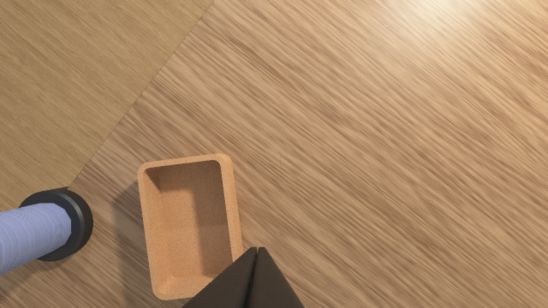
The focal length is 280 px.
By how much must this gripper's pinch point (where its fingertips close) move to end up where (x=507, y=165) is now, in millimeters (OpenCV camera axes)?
(312, -38, 216)

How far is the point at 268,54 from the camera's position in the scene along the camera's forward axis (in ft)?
1.196

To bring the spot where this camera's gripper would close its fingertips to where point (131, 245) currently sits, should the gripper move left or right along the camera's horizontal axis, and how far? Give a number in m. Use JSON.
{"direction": "left", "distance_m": 0.178}

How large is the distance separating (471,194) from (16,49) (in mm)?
1545

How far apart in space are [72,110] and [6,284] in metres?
0.927

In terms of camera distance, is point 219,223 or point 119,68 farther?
point 119,68

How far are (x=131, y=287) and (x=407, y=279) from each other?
14.28 inches

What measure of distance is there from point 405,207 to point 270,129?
20.2cm

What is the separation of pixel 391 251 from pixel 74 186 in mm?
424

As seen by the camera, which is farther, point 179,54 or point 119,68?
point 119,68

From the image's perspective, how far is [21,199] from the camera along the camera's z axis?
3.663ft

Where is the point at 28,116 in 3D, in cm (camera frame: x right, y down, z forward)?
(-97.0, -15.1, 111.1)

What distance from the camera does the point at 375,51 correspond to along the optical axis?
0.364 m

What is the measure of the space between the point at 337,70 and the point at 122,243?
0.361m

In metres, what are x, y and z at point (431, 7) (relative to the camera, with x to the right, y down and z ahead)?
(0.204, -0.188, 0.362)

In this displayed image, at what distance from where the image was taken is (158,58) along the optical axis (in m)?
1.104

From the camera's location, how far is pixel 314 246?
0.368m

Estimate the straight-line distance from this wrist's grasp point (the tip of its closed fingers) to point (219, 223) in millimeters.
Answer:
228

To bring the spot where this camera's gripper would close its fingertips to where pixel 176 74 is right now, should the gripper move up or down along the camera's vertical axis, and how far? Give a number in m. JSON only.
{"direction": "up", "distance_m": 0.155}

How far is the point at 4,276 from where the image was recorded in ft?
1.218

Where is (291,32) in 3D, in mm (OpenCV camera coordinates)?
(22, -157, 364)

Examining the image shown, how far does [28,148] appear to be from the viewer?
1.113 metres

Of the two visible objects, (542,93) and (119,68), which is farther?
(119,68)

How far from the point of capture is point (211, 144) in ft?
1.204

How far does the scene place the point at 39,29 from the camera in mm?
1105
